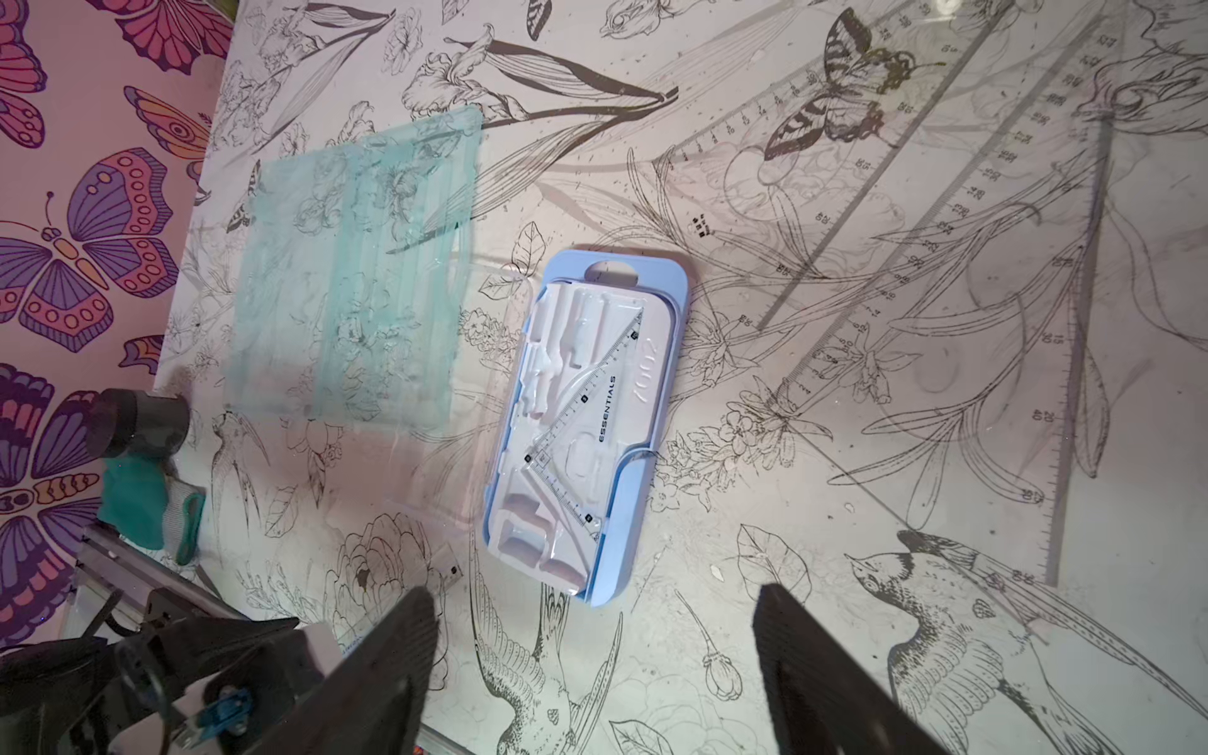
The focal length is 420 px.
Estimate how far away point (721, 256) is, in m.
0.261
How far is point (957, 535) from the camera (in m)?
0.196
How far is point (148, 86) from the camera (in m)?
0.585
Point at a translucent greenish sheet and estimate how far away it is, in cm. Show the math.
Location: (350, 294)
Opposite edges: (333, 420), (372, 134)
Span in pixels = √((372 − 333)² + (420 − 134)²) = 289 px
Real span ≈ 26.3 cm
Distance from the camera = focal length × real span / span in pixels = 420 × 26.3 / 289 = 38.2 cm
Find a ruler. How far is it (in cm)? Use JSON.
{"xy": [581, 423], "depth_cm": 27.0}
